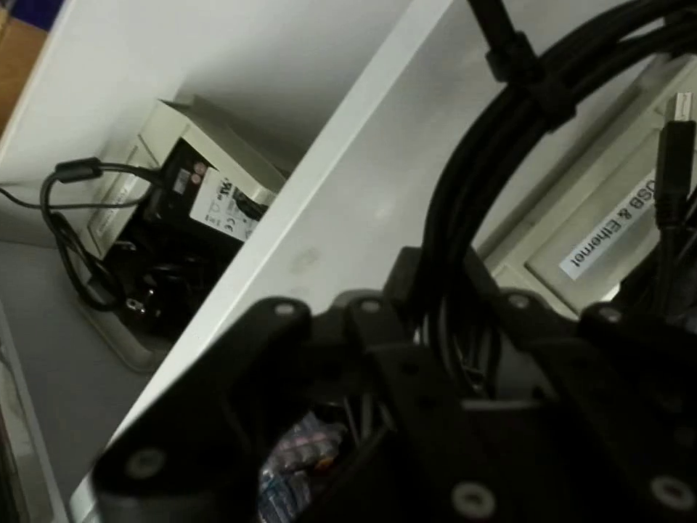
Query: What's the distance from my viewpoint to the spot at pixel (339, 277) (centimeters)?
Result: 29.5 cm.
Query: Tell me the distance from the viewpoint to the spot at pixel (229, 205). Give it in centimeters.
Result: 45.7 cm.
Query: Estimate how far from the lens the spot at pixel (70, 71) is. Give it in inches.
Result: 17.8 in.
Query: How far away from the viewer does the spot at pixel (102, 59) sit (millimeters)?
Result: 458 mm.
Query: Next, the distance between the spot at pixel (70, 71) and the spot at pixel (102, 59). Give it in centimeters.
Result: 2.7 cm.
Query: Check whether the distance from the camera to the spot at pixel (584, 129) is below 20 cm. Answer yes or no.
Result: No.
